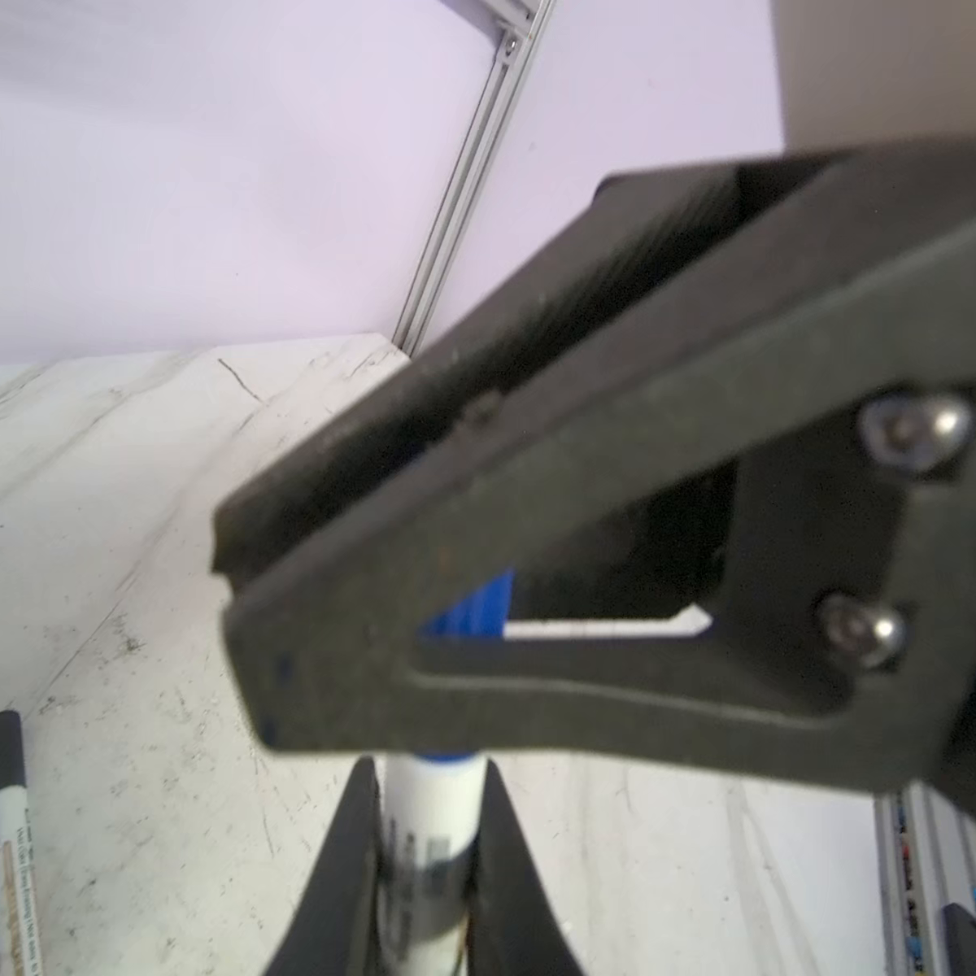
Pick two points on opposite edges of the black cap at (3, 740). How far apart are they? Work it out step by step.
True size: about 3.1 cm
Edges: (2, 711), (5, 787)
Apparent size = sqrt((5 - 2)^2 + (787 - 711)^2) = 76 px
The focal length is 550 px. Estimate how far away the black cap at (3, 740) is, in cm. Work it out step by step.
Distance = focal length * true size / apparent size = 550 * 3.1 / 76 = 22.4 cm
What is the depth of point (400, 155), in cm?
61.5
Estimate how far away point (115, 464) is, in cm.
40.0
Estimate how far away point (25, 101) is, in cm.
34.9
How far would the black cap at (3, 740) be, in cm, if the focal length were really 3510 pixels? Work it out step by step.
Distance = focal length * true size / apparent size = 3510 * 3.1 / 76 = 143.2 cm
